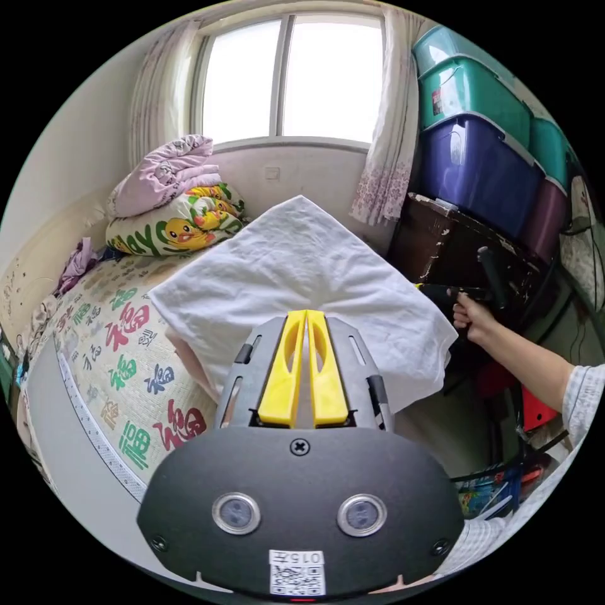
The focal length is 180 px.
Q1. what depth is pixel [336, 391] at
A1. The depth is 6.9 cm.

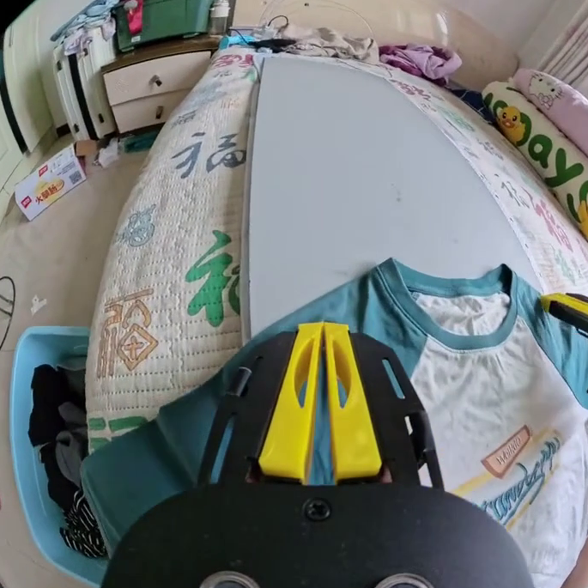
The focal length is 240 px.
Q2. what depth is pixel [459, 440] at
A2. The depth is 15.2 cm.

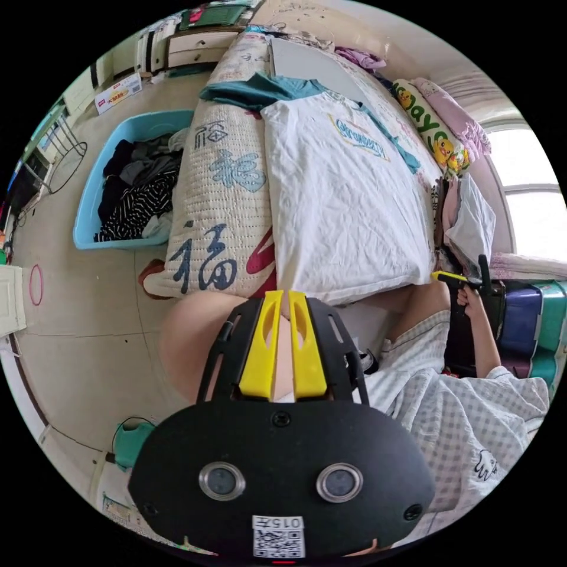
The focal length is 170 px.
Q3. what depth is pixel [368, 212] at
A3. The depth is 29.2 cm.

